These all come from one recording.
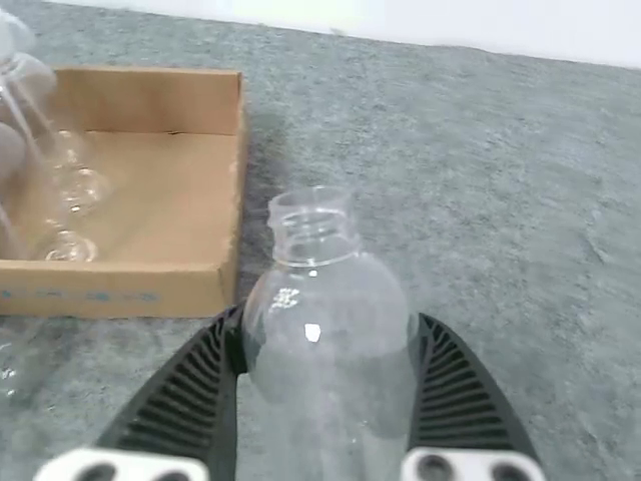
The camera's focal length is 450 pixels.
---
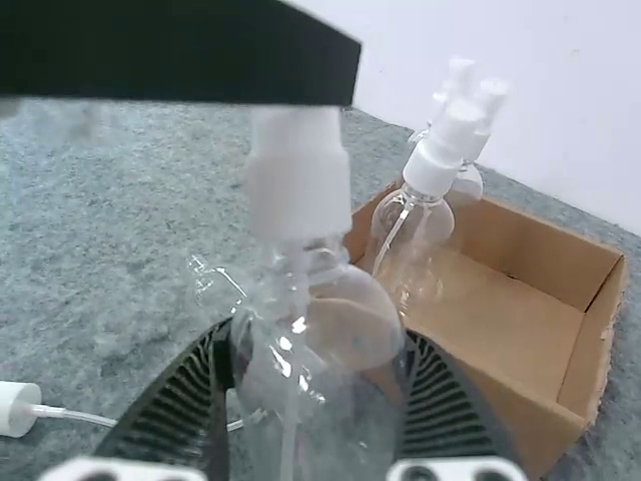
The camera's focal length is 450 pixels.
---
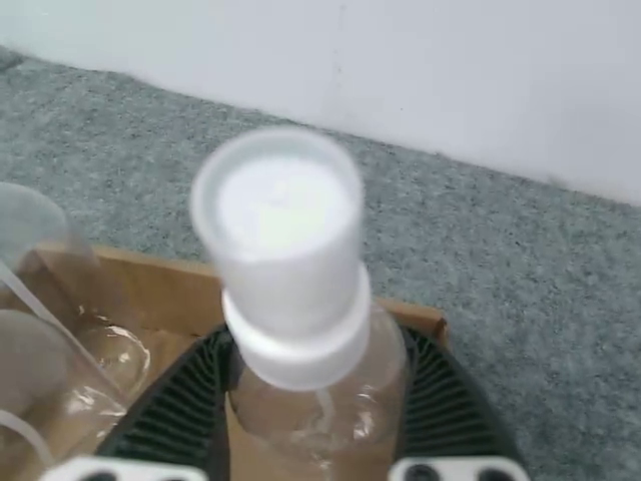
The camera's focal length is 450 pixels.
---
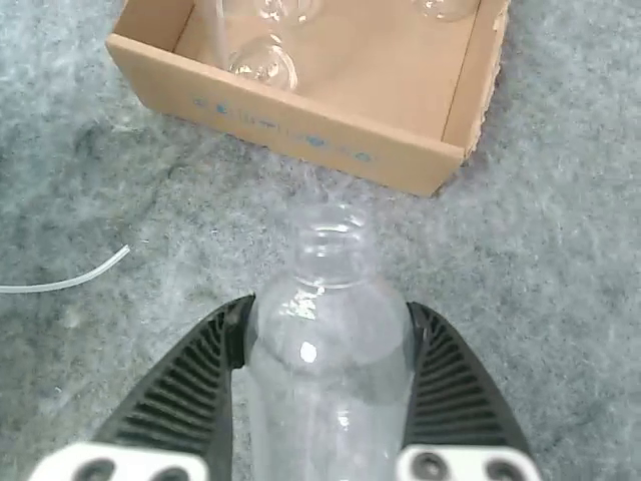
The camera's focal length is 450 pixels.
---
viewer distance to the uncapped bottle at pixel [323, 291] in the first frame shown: 4.4 in
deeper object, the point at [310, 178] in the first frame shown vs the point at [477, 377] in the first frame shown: the point at [310, 178] in the first frame shown
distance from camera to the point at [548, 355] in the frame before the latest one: 9.7 in
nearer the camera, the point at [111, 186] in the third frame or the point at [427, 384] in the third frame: the point at [427, 384] in the third frame
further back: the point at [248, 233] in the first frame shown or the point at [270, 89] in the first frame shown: the point at [270, 89] in the first frame shown
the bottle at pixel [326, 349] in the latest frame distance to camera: 4.8 in
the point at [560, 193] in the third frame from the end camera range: 18.9 in
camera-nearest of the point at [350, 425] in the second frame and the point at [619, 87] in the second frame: the point at [350, 425] in the second frame
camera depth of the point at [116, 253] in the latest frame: 8.3 in
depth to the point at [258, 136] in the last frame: 8.6 in
